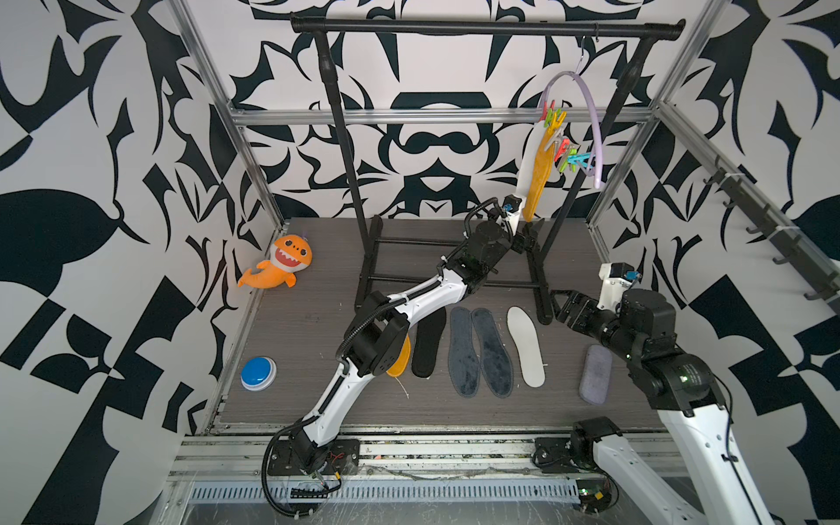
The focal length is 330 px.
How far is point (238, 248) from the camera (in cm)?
100.6
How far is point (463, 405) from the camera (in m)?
0.835
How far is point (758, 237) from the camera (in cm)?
66.7
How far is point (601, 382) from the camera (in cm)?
83.5
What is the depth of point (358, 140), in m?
1.024
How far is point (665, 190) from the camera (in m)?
0.918
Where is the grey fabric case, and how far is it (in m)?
(596, 378), 0.837 m
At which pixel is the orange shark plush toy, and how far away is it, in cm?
(288, 253), 102.5 cm
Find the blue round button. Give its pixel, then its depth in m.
(260, 372), 0.863 m
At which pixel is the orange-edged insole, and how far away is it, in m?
(522, 327), 0.960 m
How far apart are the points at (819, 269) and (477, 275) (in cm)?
55.5
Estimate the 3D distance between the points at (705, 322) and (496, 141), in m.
0.724
